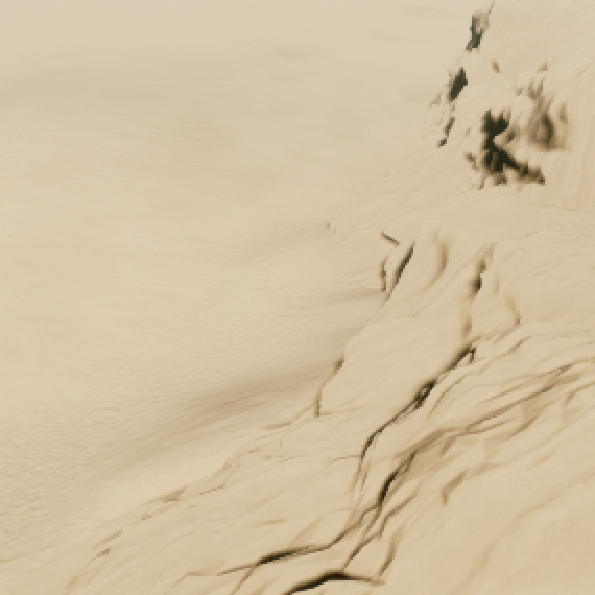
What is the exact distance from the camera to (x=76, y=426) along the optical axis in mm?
30701

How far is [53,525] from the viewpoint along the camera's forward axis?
26.0 metres

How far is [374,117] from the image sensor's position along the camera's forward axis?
66.1m

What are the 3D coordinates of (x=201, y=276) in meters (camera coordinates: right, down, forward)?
(-5.25, -1.37, 39.30)

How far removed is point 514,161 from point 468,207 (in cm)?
478

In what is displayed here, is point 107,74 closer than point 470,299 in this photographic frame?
No

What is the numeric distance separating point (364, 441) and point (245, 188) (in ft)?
99.6

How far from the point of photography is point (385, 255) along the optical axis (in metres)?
40.8

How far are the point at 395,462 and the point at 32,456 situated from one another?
18.2 meters

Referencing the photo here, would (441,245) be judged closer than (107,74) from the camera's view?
Yes

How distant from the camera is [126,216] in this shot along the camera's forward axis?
41.8 metres

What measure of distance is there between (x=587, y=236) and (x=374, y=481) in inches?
481

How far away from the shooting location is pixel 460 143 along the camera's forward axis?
41765 millimetres

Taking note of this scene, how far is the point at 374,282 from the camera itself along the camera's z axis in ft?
129

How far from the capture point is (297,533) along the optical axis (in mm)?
17323

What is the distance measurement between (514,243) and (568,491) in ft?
39.5

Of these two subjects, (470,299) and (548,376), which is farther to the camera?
(470,299)

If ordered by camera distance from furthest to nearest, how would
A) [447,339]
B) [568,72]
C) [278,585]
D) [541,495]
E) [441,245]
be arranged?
[568,72], [441,245], [447,339], [278,585], [541,495]

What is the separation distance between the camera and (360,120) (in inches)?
2552

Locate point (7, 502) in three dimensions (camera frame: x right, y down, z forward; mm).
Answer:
(-10611, 7488, 27466)

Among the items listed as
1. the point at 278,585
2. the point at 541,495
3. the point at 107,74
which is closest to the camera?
the point at 541,495

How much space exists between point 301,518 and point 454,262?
466 inches

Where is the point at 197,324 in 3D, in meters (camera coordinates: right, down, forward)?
(-4.99, 1.25, 36.10)
